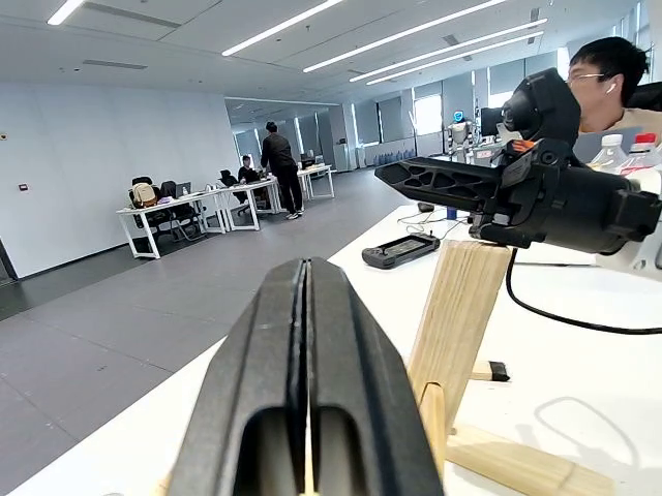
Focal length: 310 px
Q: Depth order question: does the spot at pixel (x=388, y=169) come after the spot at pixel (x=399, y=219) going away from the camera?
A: Nope
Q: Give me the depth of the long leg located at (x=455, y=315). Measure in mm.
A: 216 millimetres
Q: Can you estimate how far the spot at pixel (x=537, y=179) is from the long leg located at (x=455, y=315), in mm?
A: 98 millimetres
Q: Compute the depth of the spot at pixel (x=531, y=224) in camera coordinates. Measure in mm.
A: 190 millimetres
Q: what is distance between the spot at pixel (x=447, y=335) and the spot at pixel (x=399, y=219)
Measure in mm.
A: 1002 millimetres
